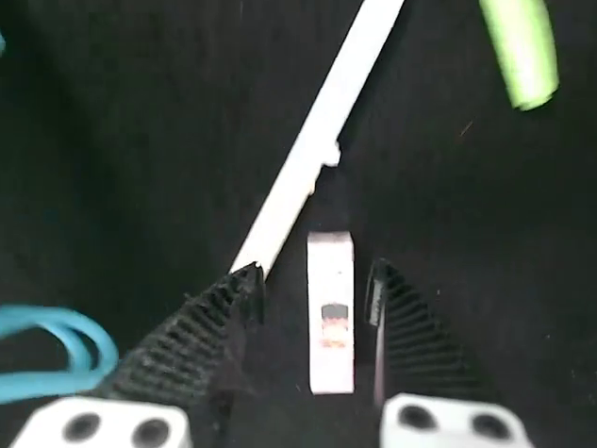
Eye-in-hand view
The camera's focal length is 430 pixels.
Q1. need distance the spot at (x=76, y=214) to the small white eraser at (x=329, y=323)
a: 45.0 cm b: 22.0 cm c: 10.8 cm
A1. c: 10.8 cm

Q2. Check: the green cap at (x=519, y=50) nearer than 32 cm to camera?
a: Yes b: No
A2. a: Yes

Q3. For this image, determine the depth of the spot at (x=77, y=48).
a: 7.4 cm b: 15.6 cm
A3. b: 15.6 cm

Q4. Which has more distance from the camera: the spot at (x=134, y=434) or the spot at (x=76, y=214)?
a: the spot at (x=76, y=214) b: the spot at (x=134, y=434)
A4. a: the spot at (x=76, y=214)

